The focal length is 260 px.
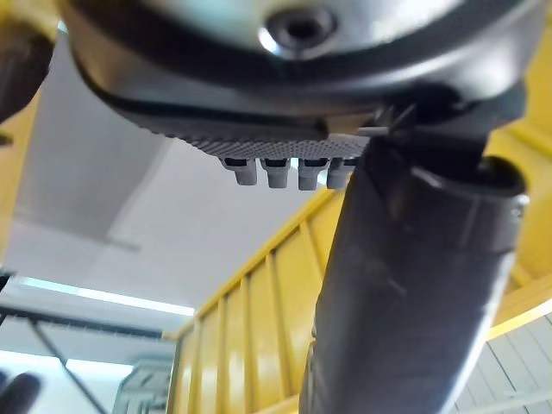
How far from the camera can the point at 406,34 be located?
0.130ft

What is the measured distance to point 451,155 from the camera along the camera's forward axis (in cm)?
5.0

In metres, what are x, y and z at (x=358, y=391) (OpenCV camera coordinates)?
(0.017, 0.041, 0.064)

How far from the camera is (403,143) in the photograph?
5.1 cm

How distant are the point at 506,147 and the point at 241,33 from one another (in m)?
0.246

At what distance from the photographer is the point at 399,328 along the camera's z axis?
0.055 metres

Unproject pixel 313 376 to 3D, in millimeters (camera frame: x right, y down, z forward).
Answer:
(8, 48, 80)

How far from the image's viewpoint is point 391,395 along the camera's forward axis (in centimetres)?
6.1

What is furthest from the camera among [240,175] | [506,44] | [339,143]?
[240,175]

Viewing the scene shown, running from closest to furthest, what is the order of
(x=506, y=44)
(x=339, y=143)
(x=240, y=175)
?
(x=506, y=44)
(x=339, y=143)
(x=240, y=175)

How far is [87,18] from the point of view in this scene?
40 millimetres

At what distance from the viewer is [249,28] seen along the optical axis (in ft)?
0.134

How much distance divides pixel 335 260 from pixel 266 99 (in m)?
0.042

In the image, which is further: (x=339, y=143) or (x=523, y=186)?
(x=339, y=143)

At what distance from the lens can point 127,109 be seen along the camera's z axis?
0.054 meters

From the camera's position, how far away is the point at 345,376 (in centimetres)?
6.6

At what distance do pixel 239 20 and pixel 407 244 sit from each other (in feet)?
0.158

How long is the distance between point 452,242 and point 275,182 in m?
0.100

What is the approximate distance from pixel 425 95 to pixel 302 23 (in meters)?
0.024

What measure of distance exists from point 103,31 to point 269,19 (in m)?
0.027

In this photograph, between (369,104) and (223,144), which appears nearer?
(369,104)

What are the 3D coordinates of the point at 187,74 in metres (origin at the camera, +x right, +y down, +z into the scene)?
(-0.018, -0.026, 0.045)

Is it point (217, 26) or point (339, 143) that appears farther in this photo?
point (339, 143)
